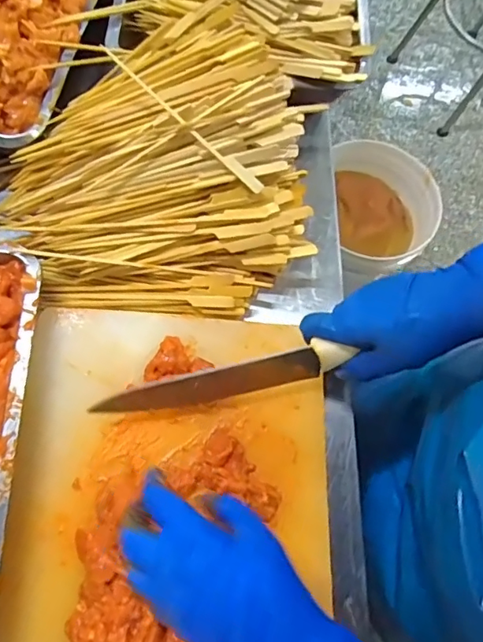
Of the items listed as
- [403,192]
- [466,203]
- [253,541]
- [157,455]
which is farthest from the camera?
[466,203]

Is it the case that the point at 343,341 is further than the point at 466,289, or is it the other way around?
the point at 343,341

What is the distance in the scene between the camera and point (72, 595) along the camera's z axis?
41.9 cm

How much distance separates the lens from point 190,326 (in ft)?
1.583

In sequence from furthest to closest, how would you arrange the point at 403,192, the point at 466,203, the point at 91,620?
1. the point at 466,203
2. the point at 403,192
3. the point at 91,620

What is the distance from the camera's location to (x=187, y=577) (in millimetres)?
330

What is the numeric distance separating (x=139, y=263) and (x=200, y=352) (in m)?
0.103

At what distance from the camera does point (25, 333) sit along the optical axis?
0.410 metres

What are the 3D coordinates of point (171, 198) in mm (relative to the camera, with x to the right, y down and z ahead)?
(-67, -118, 451)

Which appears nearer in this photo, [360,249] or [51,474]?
[51,474]

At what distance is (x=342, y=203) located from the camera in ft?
4.053

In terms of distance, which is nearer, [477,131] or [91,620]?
[91,620]

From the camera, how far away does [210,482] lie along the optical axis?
1.461 ft

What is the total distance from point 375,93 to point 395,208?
2.552ft

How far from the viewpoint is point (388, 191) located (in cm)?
127.1

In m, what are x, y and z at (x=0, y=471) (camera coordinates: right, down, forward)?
(-0.190, 0.116, 0.382)

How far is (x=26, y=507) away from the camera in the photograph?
416 mm

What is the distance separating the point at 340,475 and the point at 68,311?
0.964 feet

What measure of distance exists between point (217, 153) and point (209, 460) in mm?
269

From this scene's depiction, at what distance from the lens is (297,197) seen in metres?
0.466

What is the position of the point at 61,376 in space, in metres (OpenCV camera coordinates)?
(-0.171, 0.050, 0.455)

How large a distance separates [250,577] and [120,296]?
0.858ft

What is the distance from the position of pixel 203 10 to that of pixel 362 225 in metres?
0.816
